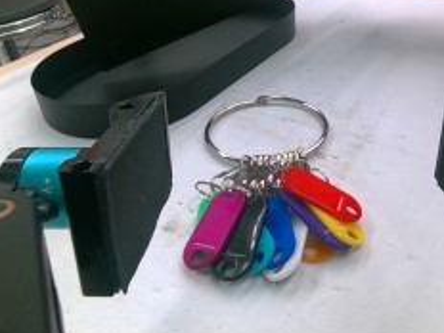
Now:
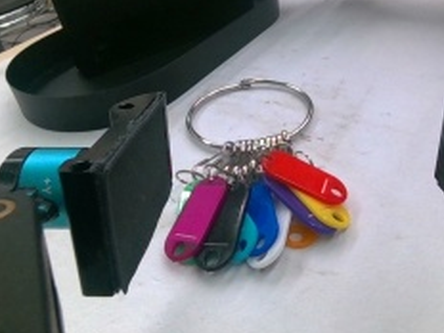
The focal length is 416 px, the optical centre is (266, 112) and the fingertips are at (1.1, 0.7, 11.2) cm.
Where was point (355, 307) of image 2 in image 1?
[368, 323]
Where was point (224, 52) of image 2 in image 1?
[241, 68]
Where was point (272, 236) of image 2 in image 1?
[289, 249]
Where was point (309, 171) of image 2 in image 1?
[325, 188]
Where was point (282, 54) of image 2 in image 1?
[298, 73]
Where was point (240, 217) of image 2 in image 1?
[257, 229]
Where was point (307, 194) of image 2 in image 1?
[323, 210]
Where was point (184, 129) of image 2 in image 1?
[202, 142]
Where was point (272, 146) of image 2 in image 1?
[289, 162]
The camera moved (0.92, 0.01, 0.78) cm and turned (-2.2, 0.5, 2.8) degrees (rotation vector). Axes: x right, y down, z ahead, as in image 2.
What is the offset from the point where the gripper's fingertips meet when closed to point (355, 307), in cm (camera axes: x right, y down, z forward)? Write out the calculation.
Same point in image 1: (368, 323)
Lens distortion: small
Without the rotation = (368, 323) rotated by (2.2, -0.5, -2.8) degrees = (372, 298)
Disparity in x = 372 - 355 = 17 px
Pixels from centre = 372 - 266 = 106 px
Depth = (focal length * move right - pixels from centre * move ahead) / disparity = (416 * 0.92 - 106 * 0.78) / 17 = (382.72 - 82.68) / 17 = 300.04 / 17 = 17.6 cm
Right of the camera = (x - centre x) * depth / focal length = (355 - 266) * 17.6 / 416 = 3.8 cm
Down from the camera = (y - centre y) * depth / focal length = (307 - 112) * 17.6 / 416 = 8.3 cm
From the fingertips = (right, down, depth) - fingertips = (3.8, 8.3, 17.6) - (1.1, 0.7, 11.2) = (2.7, 7.6, 6.4) cm
Between the fingers? no
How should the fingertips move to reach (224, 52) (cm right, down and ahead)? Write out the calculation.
Same point in image 1: (241, 68)
Lens distortion: small
Without the rotation = (241, 68) rotated by (2.2, -0.5, -2.8) degrees = (235, 53)
Disparity in x = 235 - 224 = 11 px
Pixels from centre = 235 - 266 = -31 px
Depth = (focal length * move right - pixels from centre * move ahead) / disparity = (416 * 0.92 - (-31) * 0.78) / 11 = (382.72 - (-24.18)) / 11 = 406.9 / 11 = 37.0 cm
Right of the camera = (x - centre x) * depth / focal length = (224 - 266) * 37.0 / 416 = -3.7 cm
Down from the camera = (y - centre y) * depth / focal length = (52 - 112) * 37.0 / 416 = -5.3 cm
From the fingertips = (right, down, depth) - fingertips = (-3.7, -5.3, 37.0) - (1.1, 0.7, 11.2) = (-4.8, -6.0, 25.8) cm
Between the fingers? no
